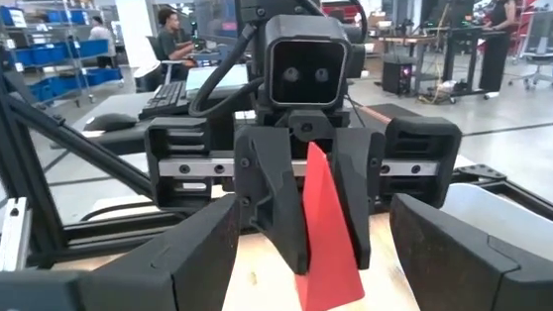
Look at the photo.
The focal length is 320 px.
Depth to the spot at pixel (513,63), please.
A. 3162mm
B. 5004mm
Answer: B.
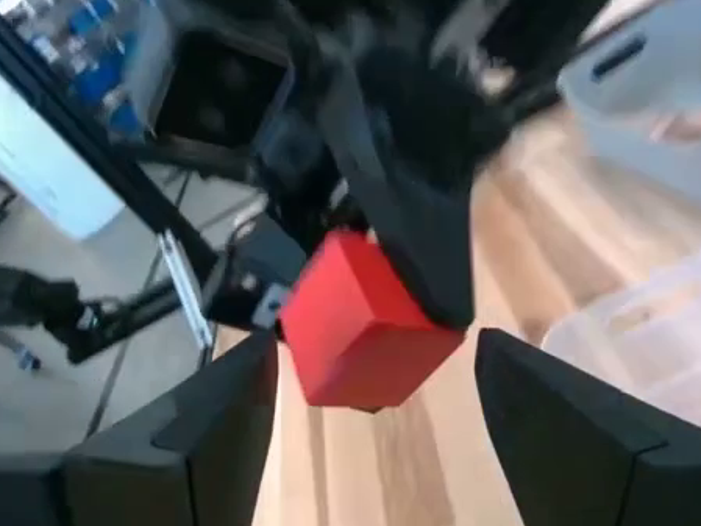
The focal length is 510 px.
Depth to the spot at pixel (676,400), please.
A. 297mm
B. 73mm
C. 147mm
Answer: A.
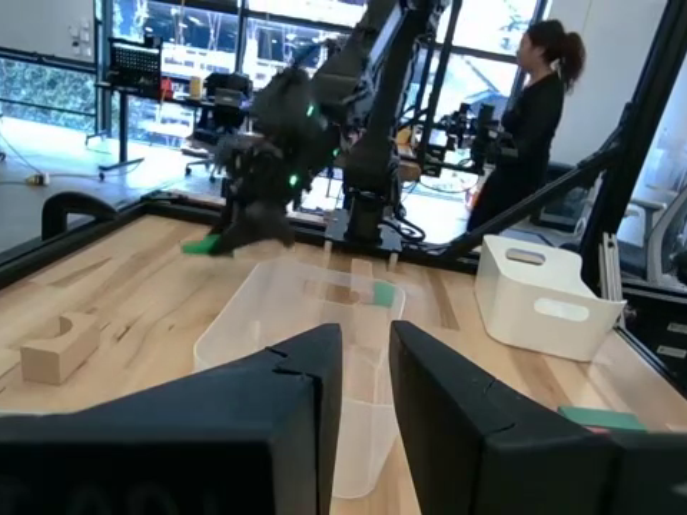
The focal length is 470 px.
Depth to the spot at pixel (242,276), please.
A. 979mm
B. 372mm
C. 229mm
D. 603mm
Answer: D.
